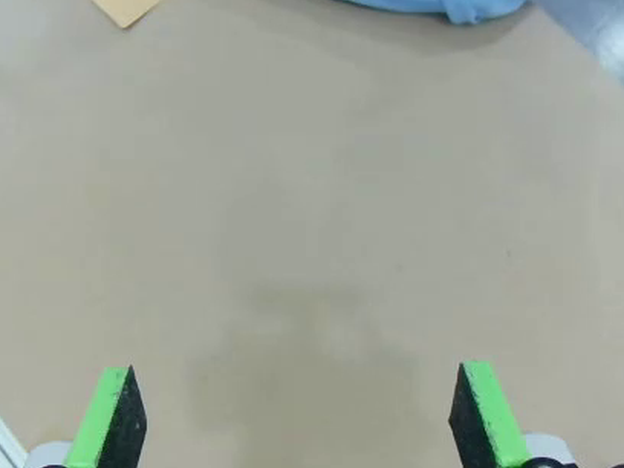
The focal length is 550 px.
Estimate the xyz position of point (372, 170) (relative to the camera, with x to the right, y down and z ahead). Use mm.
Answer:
(47, -50, 432)

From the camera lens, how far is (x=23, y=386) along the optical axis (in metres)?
0.40

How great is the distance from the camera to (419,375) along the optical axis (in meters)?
0.40

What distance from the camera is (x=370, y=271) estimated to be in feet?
1.36

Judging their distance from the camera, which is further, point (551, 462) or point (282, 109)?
point (282, 109)

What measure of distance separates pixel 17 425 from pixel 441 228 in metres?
0.38

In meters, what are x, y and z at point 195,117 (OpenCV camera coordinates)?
(-0.096, -0.095, 0.441)

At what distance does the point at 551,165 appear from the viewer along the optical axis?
1.422ft

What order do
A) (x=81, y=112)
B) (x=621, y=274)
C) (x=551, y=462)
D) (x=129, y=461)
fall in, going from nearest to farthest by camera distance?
(x=551, y=462) < (x=129, y=461) < (x=621, y=274) < (x=81, y=112)

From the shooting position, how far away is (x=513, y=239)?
1.382ft

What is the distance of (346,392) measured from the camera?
39.8 centimetres

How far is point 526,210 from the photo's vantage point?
0.43 m

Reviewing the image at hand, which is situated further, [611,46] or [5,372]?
[611,46]

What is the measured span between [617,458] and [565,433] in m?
0.06

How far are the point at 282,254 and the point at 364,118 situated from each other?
128 millimetres

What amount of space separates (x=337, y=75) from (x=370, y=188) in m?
0.10

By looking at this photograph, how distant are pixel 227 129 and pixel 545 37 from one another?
30.0 centimetres

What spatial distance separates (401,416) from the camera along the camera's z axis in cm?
39.5

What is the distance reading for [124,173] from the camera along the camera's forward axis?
1.418ft

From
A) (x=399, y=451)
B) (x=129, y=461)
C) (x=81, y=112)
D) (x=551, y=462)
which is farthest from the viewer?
(x=81, y=112)

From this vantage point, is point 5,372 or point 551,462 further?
point 5,372

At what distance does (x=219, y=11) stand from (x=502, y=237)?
30.9 cm

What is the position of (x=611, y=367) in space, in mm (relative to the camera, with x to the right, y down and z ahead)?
(243, 110, 400)
